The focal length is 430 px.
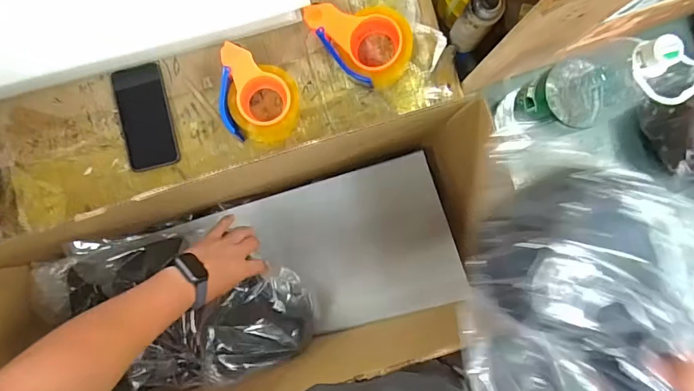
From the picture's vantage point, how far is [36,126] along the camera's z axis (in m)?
0.649

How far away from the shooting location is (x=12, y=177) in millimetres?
645

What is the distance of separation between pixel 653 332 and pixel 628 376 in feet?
0.177

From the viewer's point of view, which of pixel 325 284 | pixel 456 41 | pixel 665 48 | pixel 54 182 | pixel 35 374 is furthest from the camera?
pixel 325 284

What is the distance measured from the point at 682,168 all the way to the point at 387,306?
0.536 m

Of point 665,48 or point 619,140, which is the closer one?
point 665,48

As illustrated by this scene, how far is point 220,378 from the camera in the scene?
2.198ft

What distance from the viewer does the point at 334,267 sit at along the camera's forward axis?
0.820 metres

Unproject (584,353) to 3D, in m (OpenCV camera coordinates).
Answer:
(0.215, 0.144, 0.404)

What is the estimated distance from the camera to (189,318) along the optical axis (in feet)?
2.292

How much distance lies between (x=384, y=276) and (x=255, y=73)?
1.392 feet

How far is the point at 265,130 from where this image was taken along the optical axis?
67.0 centimetres

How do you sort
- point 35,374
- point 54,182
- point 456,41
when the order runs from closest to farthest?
point 35,374 → point 54,182 → point 456,41

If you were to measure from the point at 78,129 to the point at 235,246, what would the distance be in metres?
0.312

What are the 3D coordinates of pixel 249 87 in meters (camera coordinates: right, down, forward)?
(-0.146, -0.160, 0.637)

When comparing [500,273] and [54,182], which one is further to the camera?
[54,182]

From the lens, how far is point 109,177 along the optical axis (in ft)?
2.149

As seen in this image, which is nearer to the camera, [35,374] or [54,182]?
[35,374]

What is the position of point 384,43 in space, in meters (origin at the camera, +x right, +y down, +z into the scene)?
(0.058, -0.238, 0.691)

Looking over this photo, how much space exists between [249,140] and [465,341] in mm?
433

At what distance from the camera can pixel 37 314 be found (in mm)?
739

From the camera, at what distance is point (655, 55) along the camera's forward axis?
1.579ft

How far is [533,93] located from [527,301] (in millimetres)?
398
